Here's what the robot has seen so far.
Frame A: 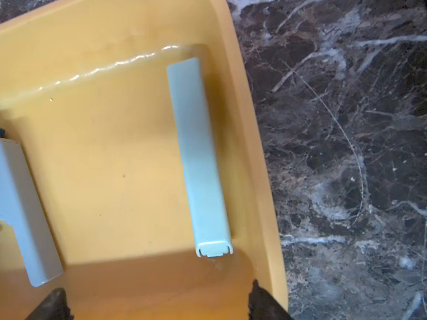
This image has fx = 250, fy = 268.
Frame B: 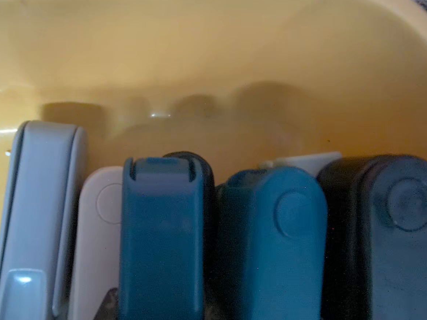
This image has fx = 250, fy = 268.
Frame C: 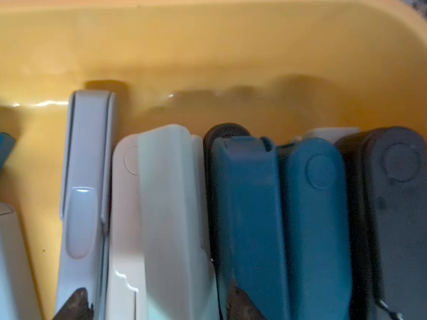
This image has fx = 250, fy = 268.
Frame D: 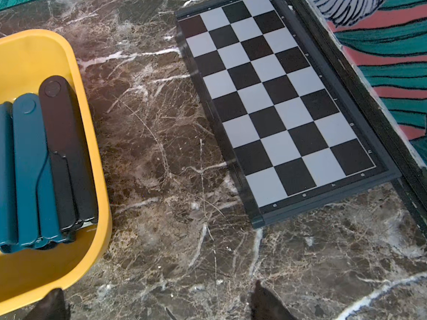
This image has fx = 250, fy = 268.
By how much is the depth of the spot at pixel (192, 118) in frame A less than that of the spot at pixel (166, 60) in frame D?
13.4 cm

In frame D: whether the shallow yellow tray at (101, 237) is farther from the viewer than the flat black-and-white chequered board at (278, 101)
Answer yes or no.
no

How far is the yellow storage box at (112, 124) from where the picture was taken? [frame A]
about 22.2 cm

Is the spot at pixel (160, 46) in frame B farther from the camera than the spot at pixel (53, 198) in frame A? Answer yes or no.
no

